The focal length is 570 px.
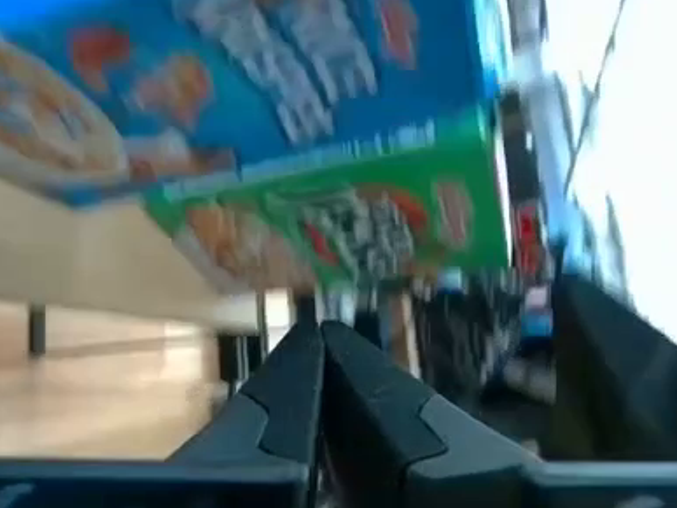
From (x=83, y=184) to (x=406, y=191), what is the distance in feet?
0.324

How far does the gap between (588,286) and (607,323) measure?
0.013 m

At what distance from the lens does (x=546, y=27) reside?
151.17 inches

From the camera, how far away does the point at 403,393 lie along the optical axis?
0.249ft

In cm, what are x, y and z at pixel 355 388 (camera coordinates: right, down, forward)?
(0.2, 1.8, 7.8)

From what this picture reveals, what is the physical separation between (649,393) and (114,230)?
0.582 ft

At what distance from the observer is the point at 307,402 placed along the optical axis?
2.83 inches

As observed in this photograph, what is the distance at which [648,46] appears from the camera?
3588 mm

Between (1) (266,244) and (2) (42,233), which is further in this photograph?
(1) (266,244)

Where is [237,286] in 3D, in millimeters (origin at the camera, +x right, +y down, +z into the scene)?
(-43, 14, 237)

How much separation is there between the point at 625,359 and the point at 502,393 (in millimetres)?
120

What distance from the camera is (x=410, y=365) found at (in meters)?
1.465

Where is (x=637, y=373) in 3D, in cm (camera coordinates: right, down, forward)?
(9.2, 3.7, 18.6)

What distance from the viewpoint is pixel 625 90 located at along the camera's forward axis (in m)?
3.768

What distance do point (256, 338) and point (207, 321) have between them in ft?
1.174

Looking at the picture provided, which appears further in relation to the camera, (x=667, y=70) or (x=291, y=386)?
(x=667, y=70)

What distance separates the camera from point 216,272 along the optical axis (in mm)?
230

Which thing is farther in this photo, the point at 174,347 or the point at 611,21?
the point at 611,21

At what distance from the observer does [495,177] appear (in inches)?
7.06

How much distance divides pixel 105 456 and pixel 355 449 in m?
0.349

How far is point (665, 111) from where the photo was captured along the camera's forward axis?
11.952 feet

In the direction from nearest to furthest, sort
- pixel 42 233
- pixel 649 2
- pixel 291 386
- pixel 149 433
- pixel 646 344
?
pixel 291 386, pixel 42 233, pixel 646 344, pixel 149 433, pixel 649 2

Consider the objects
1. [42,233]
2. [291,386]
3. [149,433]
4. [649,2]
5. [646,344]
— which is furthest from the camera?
[649,2]
